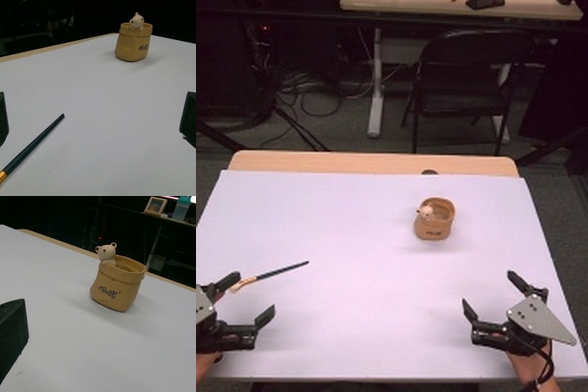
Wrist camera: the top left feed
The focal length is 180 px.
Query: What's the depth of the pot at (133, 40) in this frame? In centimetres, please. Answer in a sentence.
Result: From the lens, the pot at (133, 40) is about 40.0 cm away.
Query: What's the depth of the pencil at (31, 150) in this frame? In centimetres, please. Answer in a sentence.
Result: From the lens, the pencil at (31, 150) is about 19.8 cm away.
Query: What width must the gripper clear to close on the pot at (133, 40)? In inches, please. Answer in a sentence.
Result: Measured across, the pot at (133, 40) comes to 2.9 in.
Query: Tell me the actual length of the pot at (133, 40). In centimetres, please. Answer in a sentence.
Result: The longest side of the pot at (133, 40) is approximately 10.3 cm.
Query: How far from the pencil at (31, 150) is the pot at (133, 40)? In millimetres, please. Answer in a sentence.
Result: The real-world distance between the pot at (133, 40) and the pencil at (31, 150) is approximately 327 mm.
